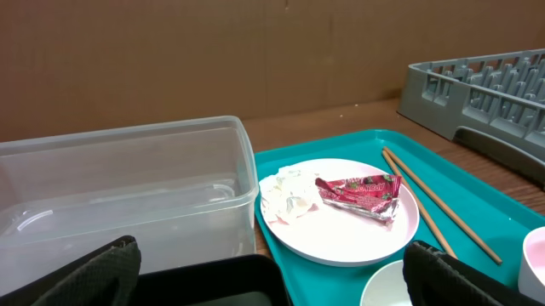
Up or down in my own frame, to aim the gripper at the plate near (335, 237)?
down
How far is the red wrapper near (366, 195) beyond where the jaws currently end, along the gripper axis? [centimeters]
20.1 centimeters
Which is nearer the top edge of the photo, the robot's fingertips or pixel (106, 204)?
pixel (106, 204)
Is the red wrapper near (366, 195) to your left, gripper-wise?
no
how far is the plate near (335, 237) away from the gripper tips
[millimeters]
231 millimeters
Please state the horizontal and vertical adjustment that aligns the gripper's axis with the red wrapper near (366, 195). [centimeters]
right by 11.0 centimeters / down by 11.6 centimeters
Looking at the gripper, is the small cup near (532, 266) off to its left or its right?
right
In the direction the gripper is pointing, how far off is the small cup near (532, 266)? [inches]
3.6 inches
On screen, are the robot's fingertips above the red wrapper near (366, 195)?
no
